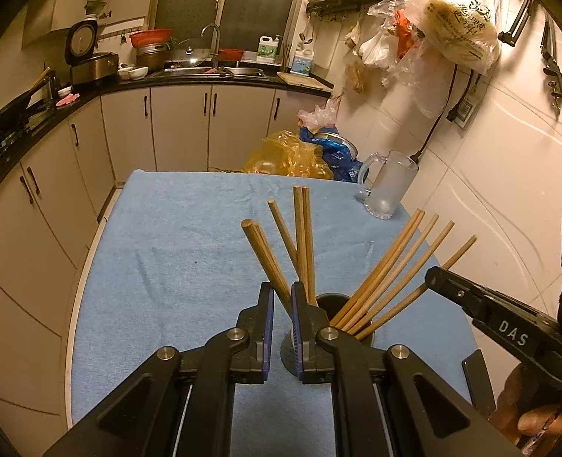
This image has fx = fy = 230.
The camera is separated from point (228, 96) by 111 cm.
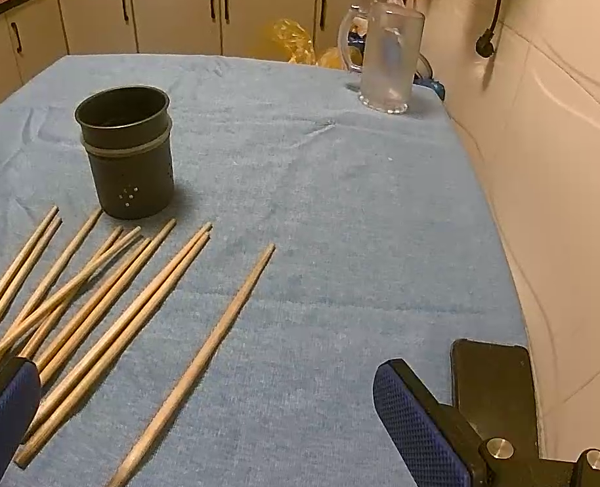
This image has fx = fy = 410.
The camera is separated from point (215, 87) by 55 cm.
